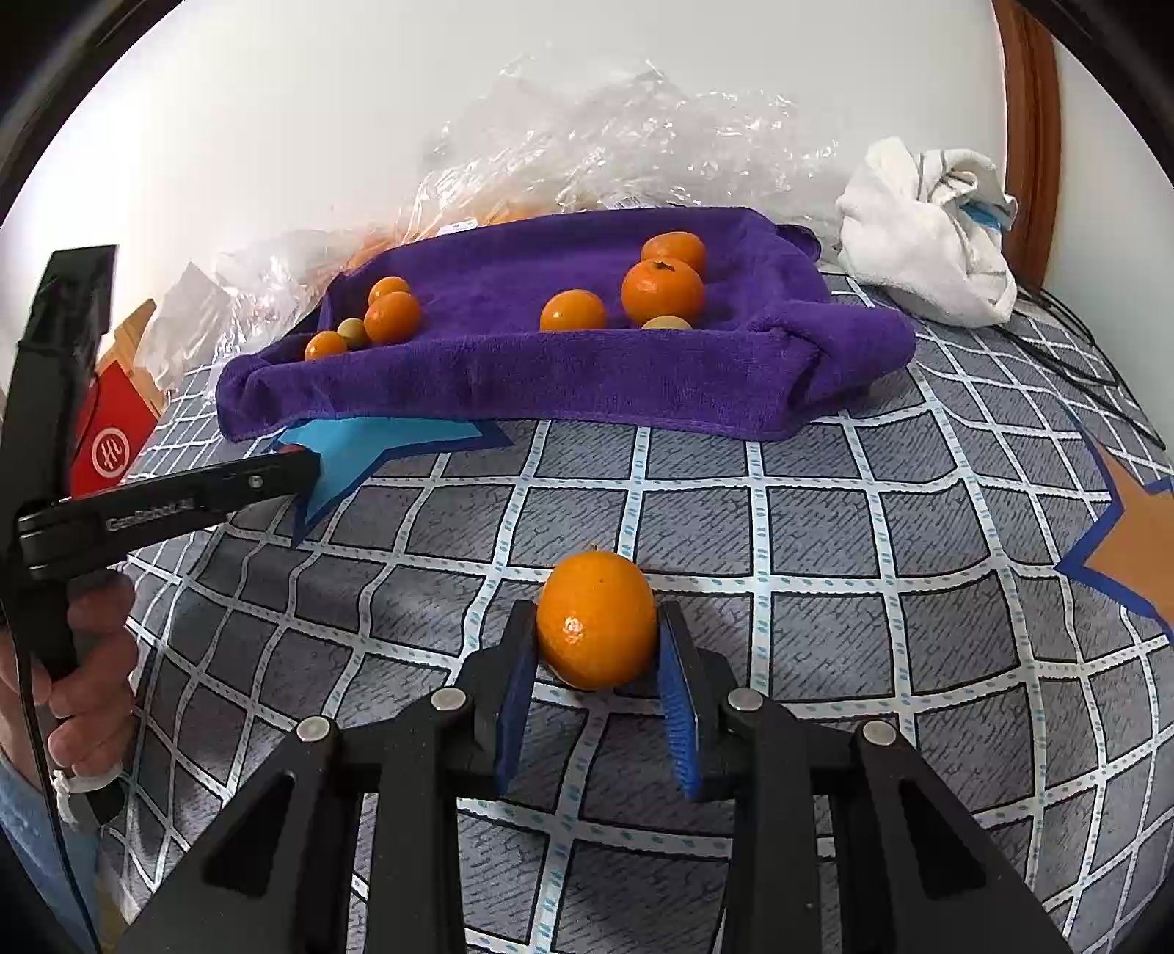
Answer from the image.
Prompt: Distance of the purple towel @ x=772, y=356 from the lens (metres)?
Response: 0.148m

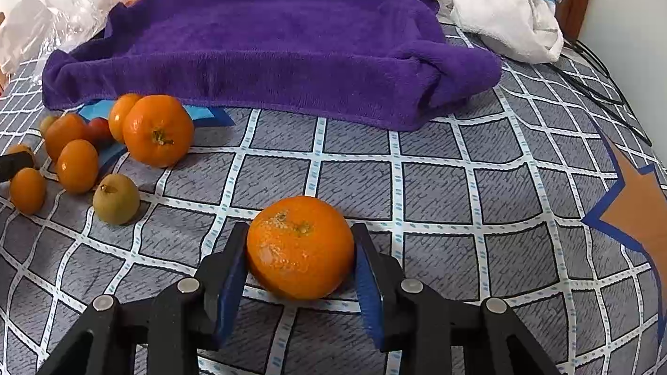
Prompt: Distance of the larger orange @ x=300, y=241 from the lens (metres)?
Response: 0.098m

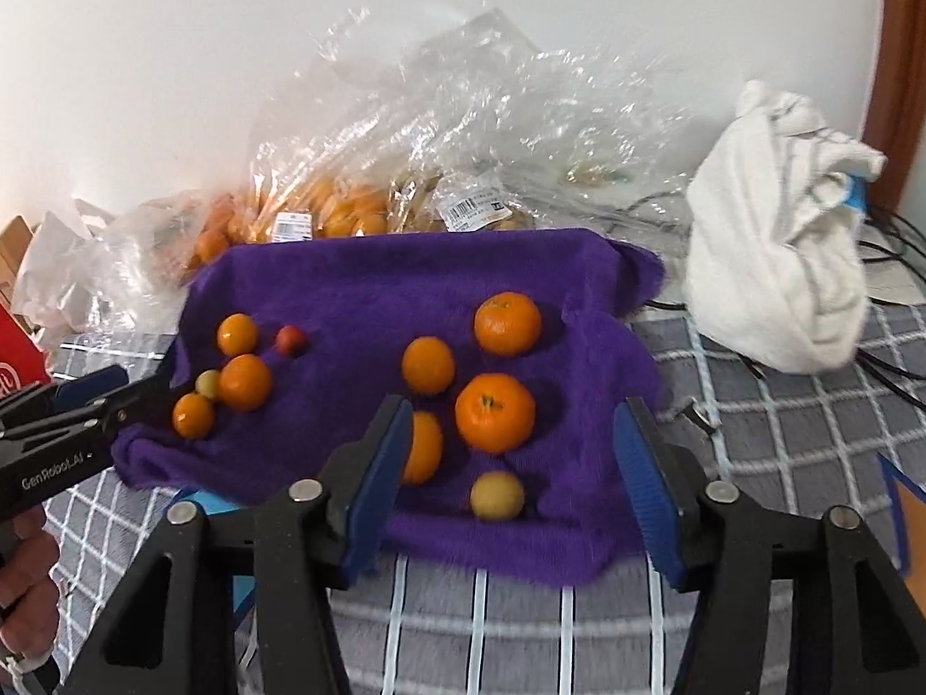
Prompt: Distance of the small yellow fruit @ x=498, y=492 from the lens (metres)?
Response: 0.192m

